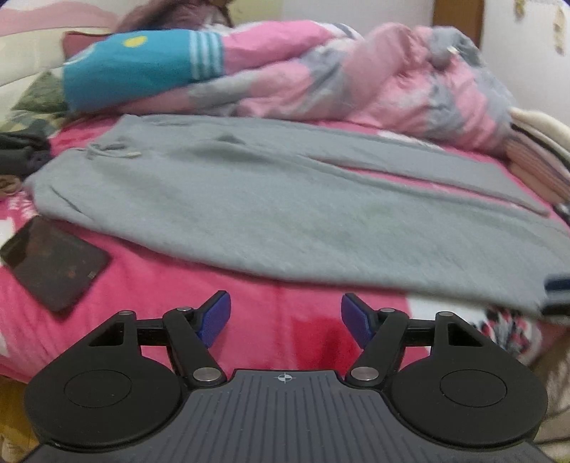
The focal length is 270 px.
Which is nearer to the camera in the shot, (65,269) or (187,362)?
(187,362)

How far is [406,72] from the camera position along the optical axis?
25.74 inches

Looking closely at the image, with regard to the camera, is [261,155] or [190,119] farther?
[190,119]

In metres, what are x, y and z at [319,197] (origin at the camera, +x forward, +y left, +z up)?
(0.303, -0.038, 0.044)

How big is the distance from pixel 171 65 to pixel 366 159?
479 millimetres

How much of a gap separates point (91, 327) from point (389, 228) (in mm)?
285

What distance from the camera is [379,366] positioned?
0.063m

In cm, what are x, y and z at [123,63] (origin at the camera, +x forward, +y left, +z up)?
(44.7, 38.3, 40.4)

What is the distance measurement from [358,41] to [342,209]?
57.2 cm

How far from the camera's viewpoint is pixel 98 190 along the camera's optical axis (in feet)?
0.861

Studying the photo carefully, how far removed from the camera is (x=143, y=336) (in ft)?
0.286

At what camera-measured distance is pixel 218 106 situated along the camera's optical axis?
0.573 m

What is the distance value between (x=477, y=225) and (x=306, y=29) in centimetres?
67.7

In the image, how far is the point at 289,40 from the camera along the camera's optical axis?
22.55 inches

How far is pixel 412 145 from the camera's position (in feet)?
1.813

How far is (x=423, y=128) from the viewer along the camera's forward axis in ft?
1.976

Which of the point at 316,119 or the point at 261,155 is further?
the point at 316,119

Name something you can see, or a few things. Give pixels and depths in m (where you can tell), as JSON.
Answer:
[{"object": "dark phone", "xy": [52, 264]}, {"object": "pink bedspread", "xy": [178, 270], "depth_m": 0.196}]
